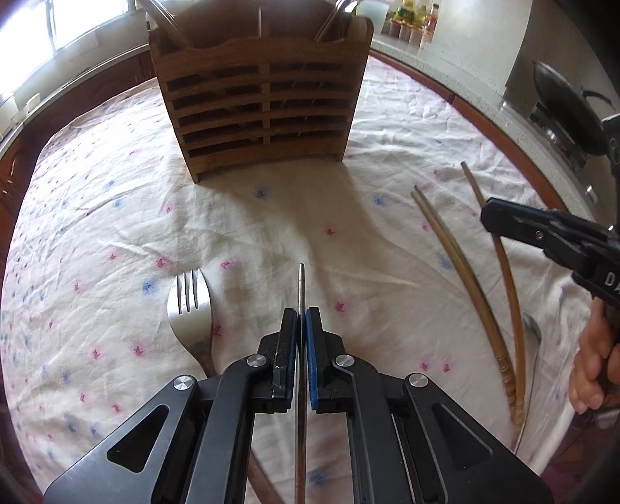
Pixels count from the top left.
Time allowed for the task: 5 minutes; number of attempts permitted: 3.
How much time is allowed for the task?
The time allowed for the task is 5 minutes.
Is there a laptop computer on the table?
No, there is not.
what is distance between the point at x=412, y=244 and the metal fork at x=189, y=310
About 6.4 inches apart.
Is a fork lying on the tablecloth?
Yes, a fork is lying on the tablecloth.
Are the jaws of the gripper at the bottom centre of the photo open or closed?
The jaws are closed around a thin metal stick.
